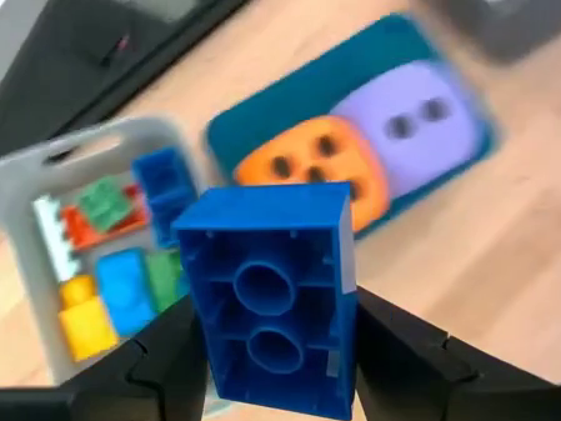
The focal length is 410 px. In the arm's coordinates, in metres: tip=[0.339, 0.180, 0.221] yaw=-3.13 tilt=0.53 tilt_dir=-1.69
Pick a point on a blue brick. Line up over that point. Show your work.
Blue brick: at (266, 300)
Where the gripper would land: (270, 299)
Error right in the image ≈ -0.005 m
Error up in the image ≈ 0.000 m
Image right, in the arm's axes = (cos(yaw), sin(yaw)) = (cos(-3.13), sin(-3.13)) = (-1.000, -0.012)
Image up, in the arm's axes = (-sin(yaw), cos(yaw)) = (0.012, -1.000)
Move = error right × image right + error up × image up = -0.005 × (-1.000, -0.012) + 0.000 × (0.012, -1.000) = (0.005, 0.000) m
Target = tip + move = (0.339, 0.180) + (0.005, 0.000) = (0.344, 0.180) m
Distance to move = √(0.005² + 0.000²) = 0.005 m
Lined up already (within 0.02 m)? 0.005 < 0.02, so yes
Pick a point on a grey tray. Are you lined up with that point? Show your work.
Grey tray: at (18, 205)
Where the gripper would land: (270, 299)
Error right in the image ≈ -0.148 m
Error up in the image ≈ 0.065 m
Image right, in the arm's axes = (cos(yaw), sin(yaw)) = (cos(-3.13), sin(-3.13)) = (-1.000, -0.012)
Image up, in the arm's axes = (-sin(yaw), cos(yaw)) = (0.012, -1.000)
Move = error right × image right + error up × image up = -0.148 × (-1.000, -0.012) + 0.065 × (0.012, -1.000) = (0.149, -0.063) m
Target = tip + move = (0.339, 0.180) + (0.149, -0.063) = (0.488, 0.117) m
Distance to move = √(0.149² + (-0.063)²) = 0.162 m
Lined up (within 0.02 m)? 0.162 ≥ 0.02, so no
